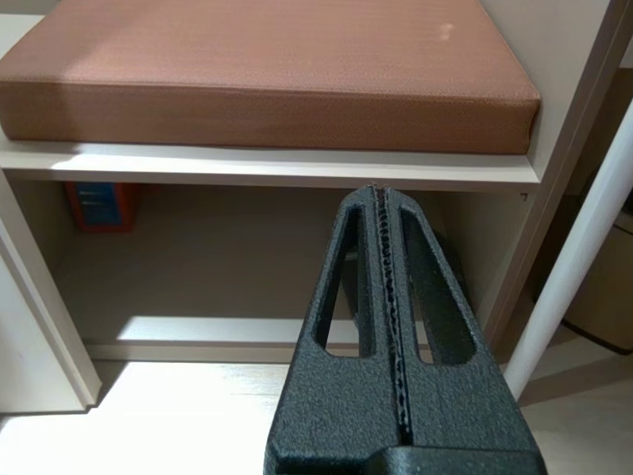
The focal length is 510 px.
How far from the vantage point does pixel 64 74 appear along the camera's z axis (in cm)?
61.8

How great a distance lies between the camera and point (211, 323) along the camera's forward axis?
90.9cm

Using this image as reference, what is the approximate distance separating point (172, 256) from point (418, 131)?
57.7cm

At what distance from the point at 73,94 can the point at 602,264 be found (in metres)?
0.860

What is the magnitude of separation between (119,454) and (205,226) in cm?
45.8

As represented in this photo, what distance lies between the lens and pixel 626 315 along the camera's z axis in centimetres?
89.6

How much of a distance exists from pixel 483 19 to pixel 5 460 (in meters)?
1.009

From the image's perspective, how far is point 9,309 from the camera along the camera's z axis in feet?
2.180

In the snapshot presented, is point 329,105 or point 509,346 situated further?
point 509,346

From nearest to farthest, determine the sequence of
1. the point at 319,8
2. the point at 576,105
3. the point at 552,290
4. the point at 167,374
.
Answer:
the point at 576,105 → the point at 552,290 → the point at 319,8 → the point at 167,374

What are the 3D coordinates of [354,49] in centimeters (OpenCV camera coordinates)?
(5.2, -25.6, 69.0)

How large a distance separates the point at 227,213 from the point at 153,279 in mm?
217

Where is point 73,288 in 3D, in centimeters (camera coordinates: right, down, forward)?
(-45.1, 9.5, 95.2)

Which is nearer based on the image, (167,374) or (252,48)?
(252,48)

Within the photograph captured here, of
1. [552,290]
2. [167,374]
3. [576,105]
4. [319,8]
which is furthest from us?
[167,374]

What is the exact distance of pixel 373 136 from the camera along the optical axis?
0.660m

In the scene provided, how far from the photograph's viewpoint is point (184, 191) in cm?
114.2

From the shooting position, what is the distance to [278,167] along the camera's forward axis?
0.645m

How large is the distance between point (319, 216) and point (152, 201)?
0.368m

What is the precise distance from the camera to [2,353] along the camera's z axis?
0.726 meters

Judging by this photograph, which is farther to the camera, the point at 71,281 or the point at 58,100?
the point at 71,281

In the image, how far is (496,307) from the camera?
0.810 meters

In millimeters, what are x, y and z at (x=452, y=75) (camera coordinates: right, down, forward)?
(173, -207, 644)
